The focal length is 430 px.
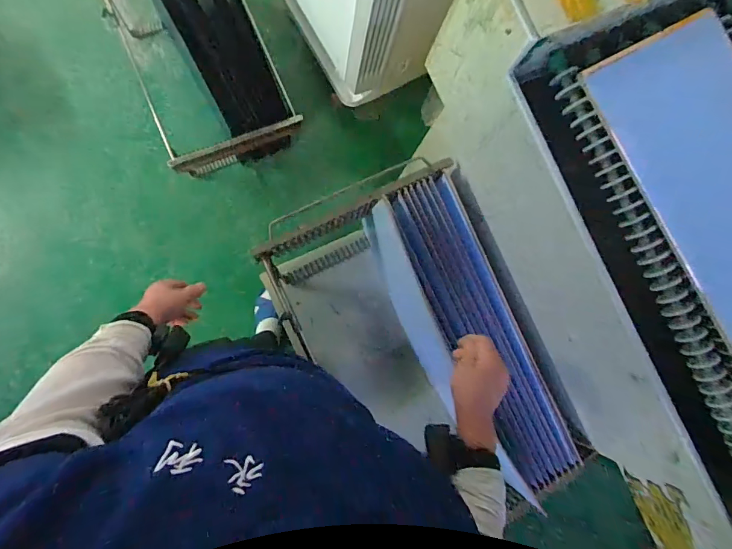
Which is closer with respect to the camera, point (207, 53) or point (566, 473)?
point (566, 473)

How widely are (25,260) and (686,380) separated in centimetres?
189.2

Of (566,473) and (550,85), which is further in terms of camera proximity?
(566,473)

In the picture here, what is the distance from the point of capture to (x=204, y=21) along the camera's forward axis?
50.44 inches

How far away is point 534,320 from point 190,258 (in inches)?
49.45

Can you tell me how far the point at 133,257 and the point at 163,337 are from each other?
1161 millimetres

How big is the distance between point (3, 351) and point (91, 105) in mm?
947

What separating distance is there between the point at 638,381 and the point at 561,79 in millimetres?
457

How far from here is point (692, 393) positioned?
2.010ft

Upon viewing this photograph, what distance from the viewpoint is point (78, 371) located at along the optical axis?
446 mm

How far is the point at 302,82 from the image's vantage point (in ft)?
5.711

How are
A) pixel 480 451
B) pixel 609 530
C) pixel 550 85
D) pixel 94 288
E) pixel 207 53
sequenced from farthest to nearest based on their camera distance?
pixel 94 288 > pixel 207 53 > pixel 609 530 > pixel 550 85 > pixel 480 451

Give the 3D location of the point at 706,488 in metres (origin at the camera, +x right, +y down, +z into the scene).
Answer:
(0.462, 0.291, 0.578)

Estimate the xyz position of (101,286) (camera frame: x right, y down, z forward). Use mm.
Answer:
(-975, 43, 1569)

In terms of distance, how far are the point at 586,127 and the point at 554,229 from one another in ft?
0.503

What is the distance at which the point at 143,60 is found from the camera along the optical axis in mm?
1605

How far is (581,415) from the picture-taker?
32.29 inches

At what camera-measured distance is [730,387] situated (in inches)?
23.60

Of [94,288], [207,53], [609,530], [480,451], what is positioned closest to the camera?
[480,451]

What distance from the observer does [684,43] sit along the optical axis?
87.3cm

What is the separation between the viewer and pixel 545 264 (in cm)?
71.9

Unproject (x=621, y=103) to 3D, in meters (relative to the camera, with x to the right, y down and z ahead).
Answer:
(0.662, -0.442, 1.101)

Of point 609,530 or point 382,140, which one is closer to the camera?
point 609,530
